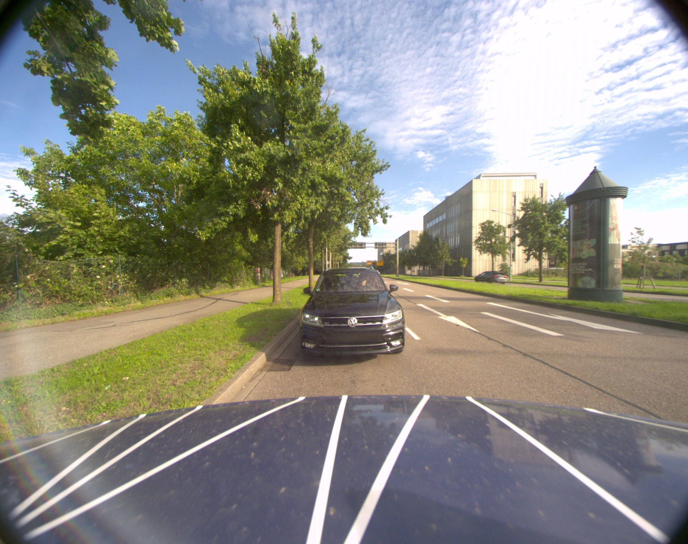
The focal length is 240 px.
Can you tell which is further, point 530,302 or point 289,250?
point 289,250

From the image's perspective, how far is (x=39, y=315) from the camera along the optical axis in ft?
20.6

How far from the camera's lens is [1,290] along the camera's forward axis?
5938 millimetres

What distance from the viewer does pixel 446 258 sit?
5747 centimetres

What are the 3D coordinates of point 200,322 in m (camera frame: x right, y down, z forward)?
(-4.56, 1.51, 7.62)

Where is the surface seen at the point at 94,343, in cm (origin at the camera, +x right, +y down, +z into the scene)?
(-543, 148, 523)

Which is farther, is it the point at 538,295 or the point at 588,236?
the point at 538,295

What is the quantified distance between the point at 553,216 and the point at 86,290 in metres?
37.8

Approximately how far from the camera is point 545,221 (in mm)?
26627

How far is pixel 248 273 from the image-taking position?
21.4m

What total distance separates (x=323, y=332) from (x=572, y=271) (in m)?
11.7

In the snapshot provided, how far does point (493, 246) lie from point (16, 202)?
44809 millimetres

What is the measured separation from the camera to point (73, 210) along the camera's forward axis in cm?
959

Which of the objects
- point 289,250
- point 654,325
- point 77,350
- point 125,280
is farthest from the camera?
point 289,250

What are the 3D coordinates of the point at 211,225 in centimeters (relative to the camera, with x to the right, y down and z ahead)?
(-414, -151, 747)

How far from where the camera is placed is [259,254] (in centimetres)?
2510

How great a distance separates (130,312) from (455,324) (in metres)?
10.9

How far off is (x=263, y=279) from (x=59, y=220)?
703 inches

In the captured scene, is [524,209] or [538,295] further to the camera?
[524,209]

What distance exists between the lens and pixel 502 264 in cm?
5402

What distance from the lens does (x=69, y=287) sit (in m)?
7.31

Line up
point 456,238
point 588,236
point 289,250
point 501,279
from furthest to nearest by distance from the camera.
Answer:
point 456,238 → point 289,250 → point 501,279 → point 588,236

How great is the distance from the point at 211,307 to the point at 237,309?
3.89 ft
